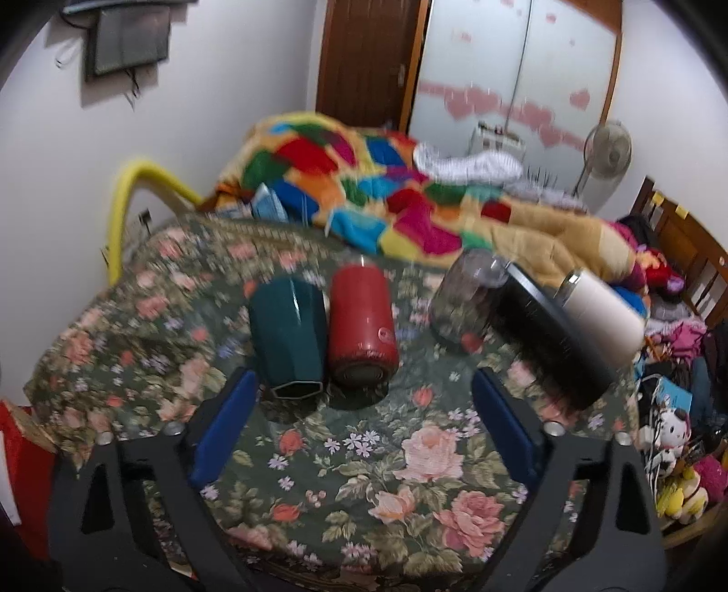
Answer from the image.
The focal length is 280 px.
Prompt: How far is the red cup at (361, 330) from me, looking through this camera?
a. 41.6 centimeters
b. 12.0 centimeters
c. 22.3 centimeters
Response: c.

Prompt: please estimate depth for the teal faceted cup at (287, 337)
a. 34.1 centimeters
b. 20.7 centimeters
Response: b.

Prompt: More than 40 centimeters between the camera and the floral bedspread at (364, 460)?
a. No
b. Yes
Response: a.

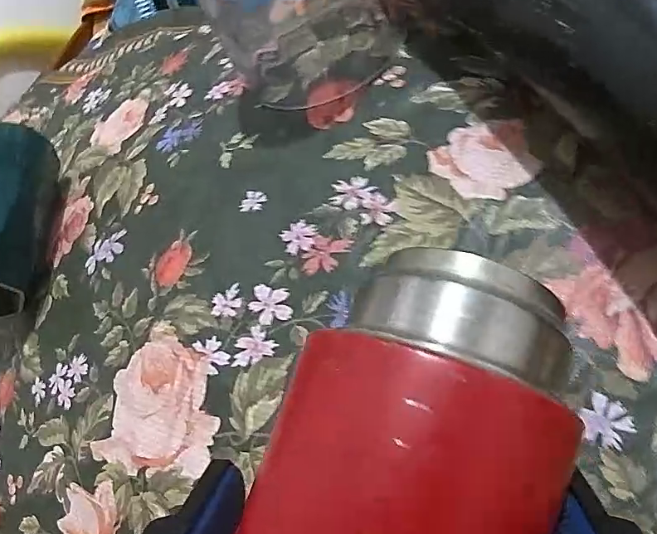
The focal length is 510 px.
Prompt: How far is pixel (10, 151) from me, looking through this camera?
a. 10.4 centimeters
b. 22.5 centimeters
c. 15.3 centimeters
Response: b.

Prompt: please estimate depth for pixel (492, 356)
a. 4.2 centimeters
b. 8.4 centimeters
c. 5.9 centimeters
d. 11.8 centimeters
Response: b.

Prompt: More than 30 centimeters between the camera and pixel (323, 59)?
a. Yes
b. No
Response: b.

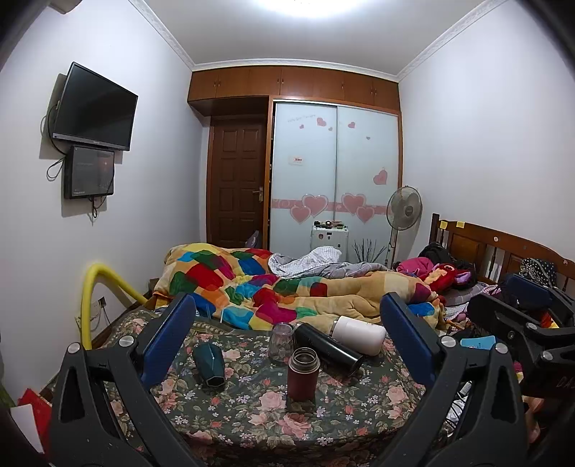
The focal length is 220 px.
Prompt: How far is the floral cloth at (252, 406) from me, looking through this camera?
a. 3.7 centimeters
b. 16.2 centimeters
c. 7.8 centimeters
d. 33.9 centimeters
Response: d.

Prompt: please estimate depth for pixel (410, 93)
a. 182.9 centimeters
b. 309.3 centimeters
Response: a.

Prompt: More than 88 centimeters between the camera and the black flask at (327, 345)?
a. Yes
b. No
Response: b.

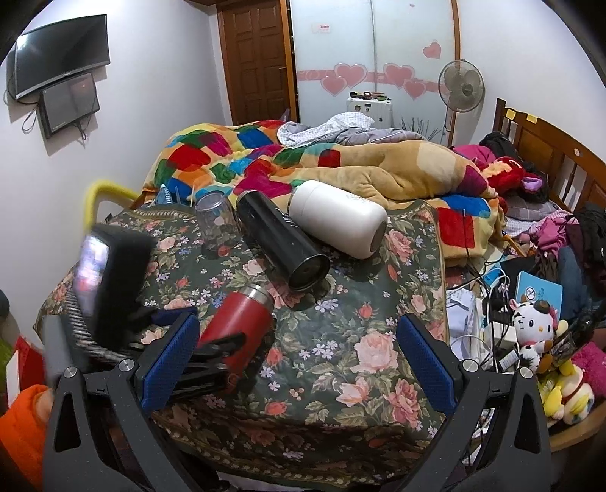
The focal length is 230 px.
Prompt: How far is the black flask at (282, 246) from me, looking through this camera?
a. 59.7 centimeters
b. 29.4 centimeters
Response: b.

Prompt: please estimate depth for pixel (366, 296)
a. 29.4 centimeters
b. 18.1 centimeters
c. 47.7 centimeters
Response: a.

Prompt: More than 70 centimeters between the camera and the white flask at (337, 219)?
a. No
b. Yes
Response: a.

